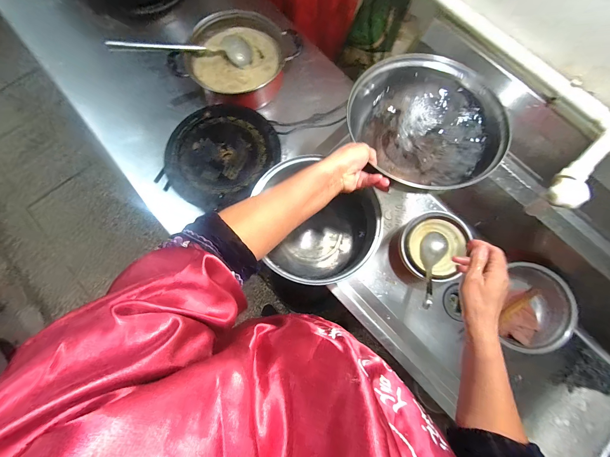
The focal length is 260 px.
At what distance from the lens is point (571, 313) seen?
692mm

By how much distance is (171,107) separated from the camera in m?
0.742

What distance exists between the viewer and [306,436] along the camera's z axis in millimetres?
175

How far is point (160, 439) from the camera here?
0.455ft

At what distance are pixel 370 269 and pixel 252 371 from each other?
2.309 feet

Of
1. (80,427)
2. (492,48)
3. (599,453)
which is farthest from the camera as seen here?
(599,453)

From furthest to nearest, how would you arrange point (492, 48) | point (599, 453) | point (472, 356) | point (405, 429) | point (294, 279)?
point (599, 453) > point (492, 48) > point (294, 279) > point (472, 356) > point (405, 429)

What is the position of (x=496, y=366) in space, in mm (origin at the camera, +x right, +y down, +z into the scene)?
(260, 189, 351)

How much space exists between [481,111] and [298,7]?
2.729ft

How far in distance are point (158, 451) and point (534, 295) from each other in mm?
985

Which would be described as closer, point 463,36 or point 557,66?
point 557,66

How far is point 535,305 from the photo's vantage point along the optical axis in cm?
75.4

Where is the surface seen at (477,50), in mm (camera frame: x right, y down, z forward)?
(405, -417, 605)

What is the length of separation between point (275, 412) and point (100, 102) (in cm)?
99.4

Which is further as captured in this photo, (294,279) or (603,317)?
(603,317)

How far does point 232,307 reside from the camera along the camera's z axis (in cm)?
25.1

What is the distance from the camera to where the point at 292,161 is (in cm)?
50.8

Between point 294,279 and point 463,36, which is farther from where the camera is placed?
point 463,36

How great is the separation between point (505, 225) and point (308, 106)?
2.435 feet

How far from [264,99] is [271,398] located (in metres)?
0.756

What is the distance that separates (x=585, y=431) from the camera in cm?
77.0

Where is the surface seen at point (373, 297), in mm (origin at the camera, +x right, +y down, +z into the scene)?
(161, 163, 605)

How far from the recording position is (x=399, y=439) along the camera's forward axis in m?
0.223
